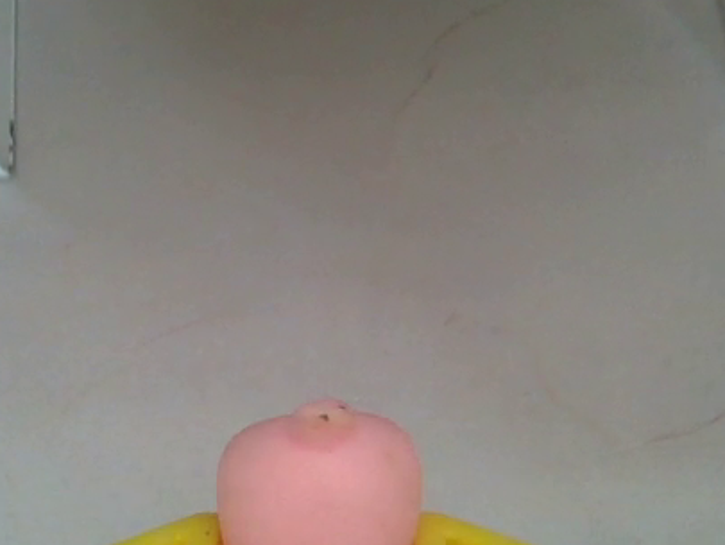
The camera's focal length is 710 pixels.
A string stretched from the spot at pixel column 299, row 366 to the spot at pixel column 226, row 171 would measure 7.4 cm.
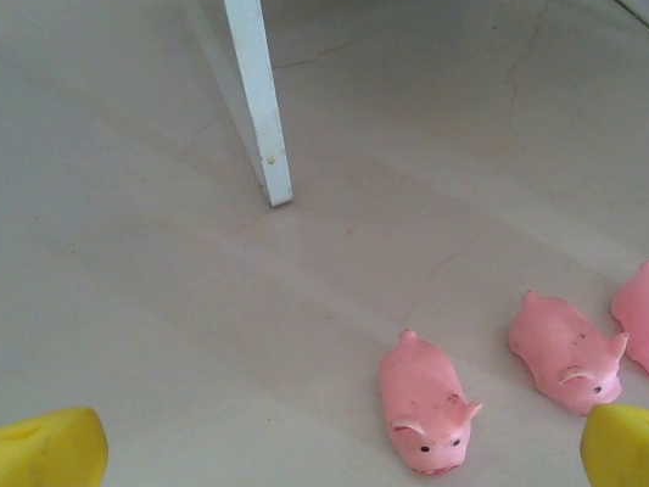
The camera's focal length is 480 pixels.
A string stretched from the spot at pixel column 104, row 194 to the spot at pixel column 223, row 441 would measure 14.3 cm.
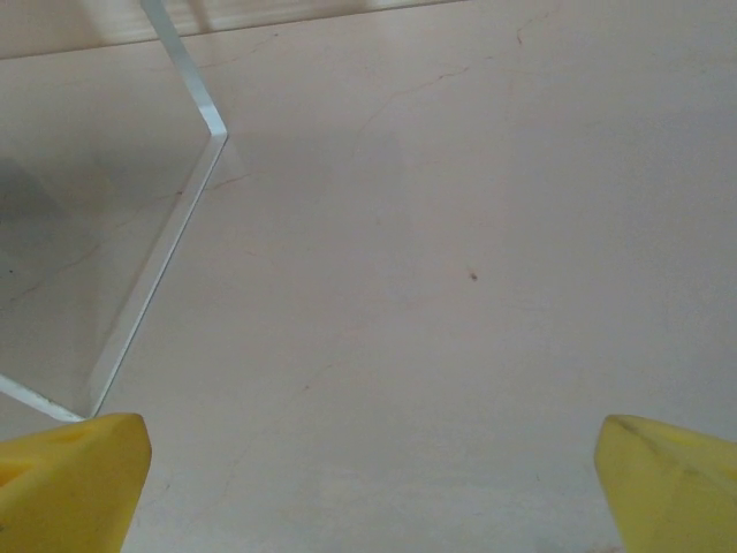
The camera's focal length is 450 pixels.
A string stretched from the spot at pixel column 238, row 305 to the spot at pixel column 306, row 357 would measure 4.8 cm.
